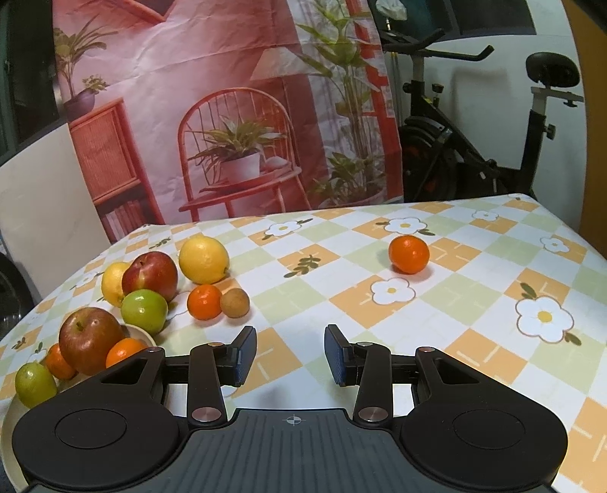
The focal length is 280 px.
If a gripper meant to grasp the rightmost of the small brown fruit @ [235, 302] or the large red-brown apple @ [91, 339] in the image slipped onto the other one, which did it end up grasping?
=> The large red-brown apple
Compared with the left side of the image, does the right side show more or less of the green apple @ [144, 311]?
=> Less
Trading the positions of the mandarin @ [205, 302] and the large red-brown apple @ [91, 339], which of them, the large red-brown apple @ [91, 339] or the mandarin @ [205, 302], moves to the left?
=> The mandarin
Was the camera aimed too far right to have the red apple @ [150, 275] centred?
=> Yes
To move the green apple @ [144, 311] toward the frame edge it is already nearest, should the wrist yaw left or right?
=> Right
